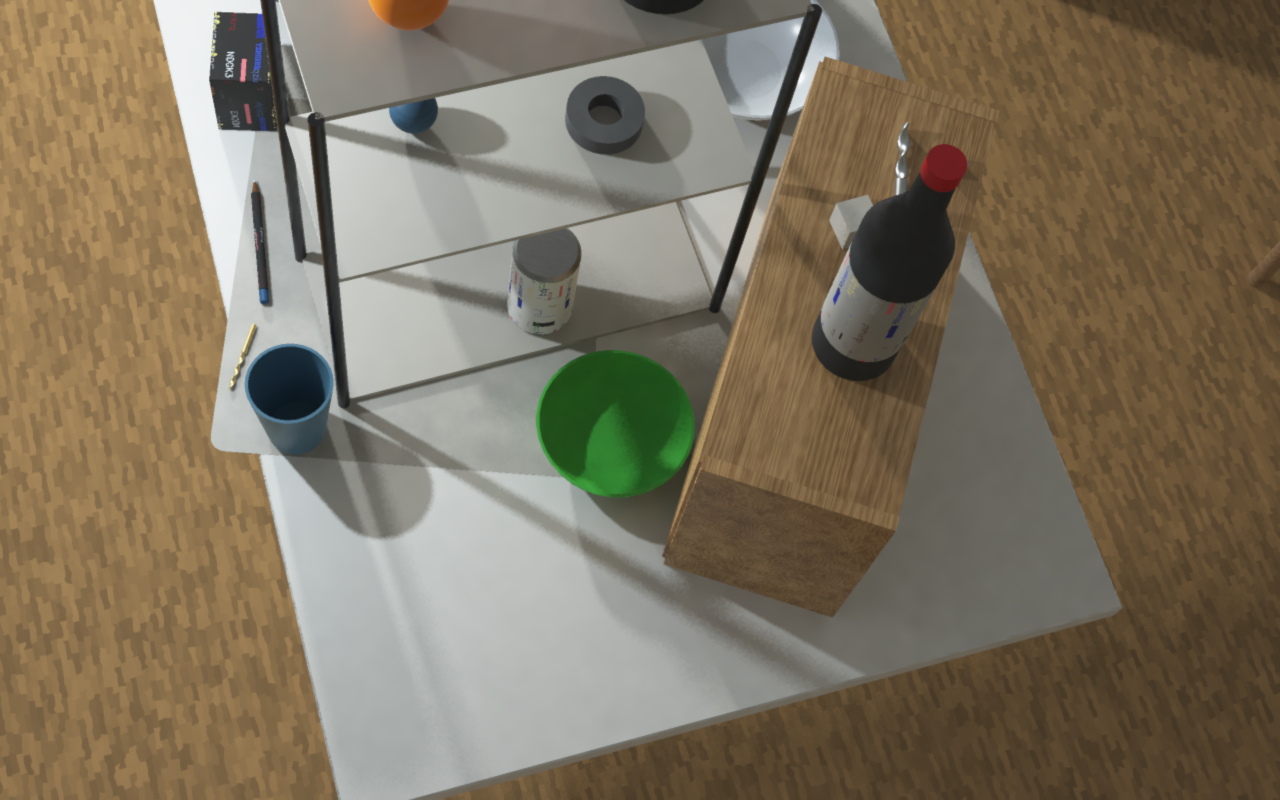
Operator: Which is at a greater distance from the camera, the spot at (196, 476) or the cup at (291, 395)?
Robot: The spot at (196, 476)
Operator: Depth comparison between the spot at (665, 218) and the cube at (849, 218): which is farther?
Robot: The spot at (665, 218)
Operator: How far does the box at (241, 73) sit from the cube at (849, 218)?
Robot: 0.64 meters
Operator: is the box at (241, 73) further away than 0.91 meters from cam
Robot: Yes
Operator: The spot at (720, 338) to the cup at (291, 395), how far?
Robot: 0.43 meters
Operator: For this image, is the spot at (814, 355) less than 3.1 meters away from the camera?
Robot: Yes
Operator: How much distance separates the camera from the spot at (751, 349)?
Robot: 1.54 meters
Operator: How far are the spot at (272, 437) and the spot at (814, 355) from each other?
Robot: 0.52 meters
